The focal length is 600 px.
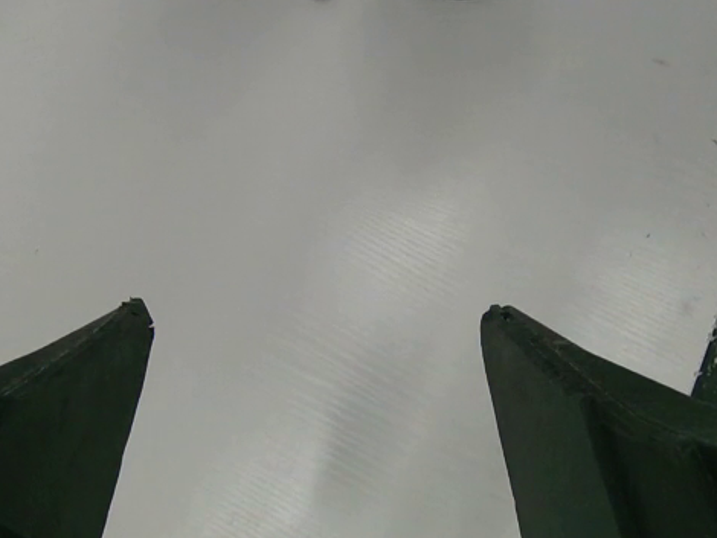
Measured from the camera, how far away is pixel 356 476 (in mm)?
335

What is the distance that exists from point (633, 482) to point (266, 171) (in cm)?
34.8

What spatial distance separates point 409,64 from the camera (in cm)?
41.8

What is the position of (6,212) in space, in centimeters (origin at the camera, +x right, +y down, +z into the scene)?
(-24.1, -3.9, 39.9)

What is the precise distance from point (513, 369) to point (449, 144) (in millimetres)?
291

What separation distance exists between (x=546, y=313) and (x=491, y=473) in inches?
3.84

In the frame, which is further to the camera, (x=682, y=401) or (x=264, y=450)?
(x=264, y=450)

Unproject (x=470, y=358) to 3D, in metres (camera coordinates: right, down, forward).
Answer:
(0.065, 0.052, 0.352)

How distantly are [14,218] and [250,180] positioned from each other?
0.165 m

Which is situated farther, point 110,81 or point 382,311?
point 110,81

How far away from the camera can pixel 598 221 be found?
0.374 metres

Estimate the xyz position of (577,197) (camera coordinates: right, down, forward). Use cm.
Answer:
(13.9, -4.6, 38.0)

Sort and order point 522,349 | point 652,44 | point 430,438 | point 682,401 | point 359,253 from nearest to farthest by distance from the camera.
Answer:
point 682,401
point 522,349
point 430,438
point 359,253
point 652,44

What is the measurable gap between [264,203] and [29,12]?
0.262 metres

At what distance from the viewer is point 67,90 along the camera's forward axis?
1.405 feet

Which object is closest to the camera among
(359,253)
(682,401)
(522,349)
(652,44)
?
(682,401)

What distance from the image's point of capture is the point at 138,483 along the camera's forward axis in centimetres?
34.0

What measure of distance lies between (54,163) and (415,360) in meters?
0.283

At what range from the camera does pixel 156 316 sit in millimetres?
370

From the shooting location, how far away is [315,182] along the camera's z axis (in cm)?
39.3

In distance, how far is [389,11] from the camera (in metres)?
0.433

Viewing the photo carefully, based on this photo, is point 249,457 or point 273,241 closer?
point 249,457

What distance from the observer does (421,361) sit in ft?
1.158
